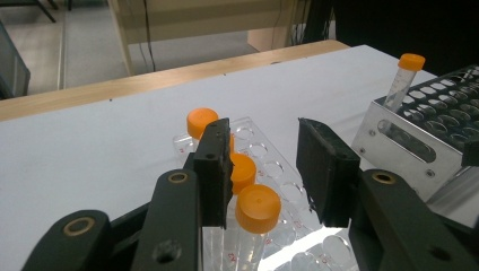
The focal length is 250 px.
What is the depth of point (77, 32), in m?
2.492
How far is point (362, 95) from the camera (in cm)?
43.1
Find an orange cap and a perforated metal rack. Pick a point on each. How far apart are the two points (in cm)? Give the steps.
Orange cap: at (258, 204), depth ≈ 9.8 cm
Perforated metal rack: at (409, 140), depth ≈ 25.9 cm
Gap across the image ≈ 17.5 cm
Depth gap = 25.9 - 9.8 = 16.1 cm
Total distance = √(gap across the image² + depth gap²) = √(17.5² + 16.1²) = 23.8 cm
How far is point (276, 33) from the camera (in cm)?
179.4
